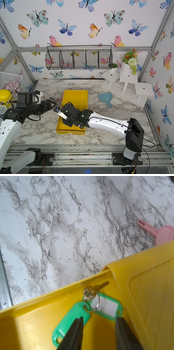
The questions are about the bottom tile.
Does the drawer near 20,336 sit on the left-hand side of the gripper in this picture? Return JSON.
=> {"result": true}
